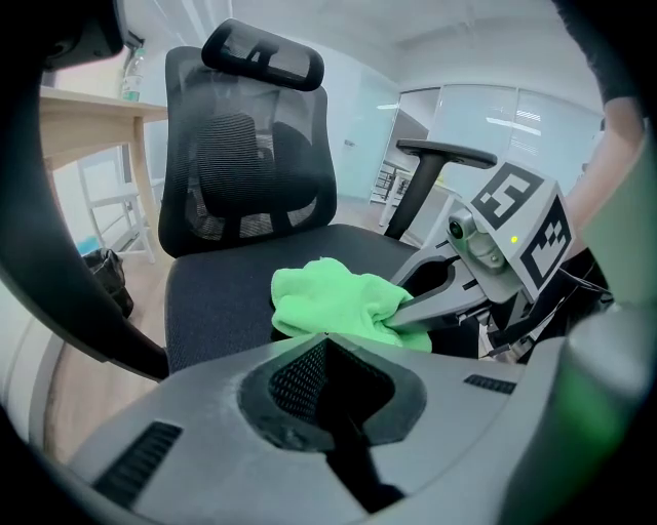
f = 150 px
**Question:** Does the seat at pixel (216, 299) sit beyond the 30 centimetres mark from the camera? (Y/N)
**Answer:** N

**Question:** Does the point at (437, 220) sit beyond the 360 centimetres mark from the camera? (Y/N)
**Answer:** N

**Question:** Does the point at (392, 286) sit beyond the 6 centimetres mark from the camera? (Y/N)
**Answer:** Y

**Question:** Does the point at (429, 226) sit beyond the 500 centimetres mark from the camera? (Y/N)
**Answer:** N

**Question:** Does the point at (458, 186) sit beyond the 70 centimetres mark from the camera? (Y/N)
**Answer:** Y

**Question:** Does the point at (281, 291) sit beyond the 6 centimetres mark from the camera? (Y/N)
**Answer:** Y

